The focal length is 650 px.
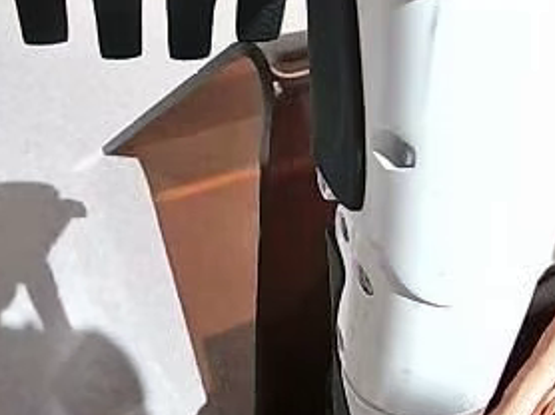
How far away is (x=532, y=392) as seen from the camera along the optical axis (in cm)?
33.3

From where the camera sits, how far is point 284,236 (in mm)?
407

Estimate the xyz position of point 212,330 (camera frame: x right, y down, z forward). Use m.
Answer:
(-0.061, 0.112, 0.629)

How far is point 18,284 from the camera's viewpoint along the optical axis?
1.816 feet

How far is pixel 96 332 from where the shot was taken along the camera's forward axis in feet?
1.90

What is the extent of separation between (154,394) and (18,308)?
140 mm

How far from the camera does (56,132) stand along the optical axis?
0.60m

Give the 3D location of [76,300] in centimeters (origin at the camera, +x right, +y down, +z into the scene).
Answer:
(-17.7, 8.3, 57.4)

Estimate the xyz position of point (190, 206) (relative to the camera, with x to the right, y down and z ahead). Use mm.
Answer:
(-85, -1, 647)

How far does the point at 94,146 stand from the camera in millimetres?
613

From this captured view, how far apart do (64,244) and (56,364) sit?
0.10 metres

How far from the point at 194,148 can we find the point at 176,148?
2.0cm

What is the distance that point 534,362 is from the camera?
347 millimetres

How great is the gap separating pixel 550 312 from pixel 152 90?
15.95 inches

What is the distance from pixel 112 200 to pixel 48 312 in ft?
0.38

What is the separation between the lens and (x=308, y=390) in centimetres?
48.1

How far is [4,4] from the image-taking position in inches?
23.64
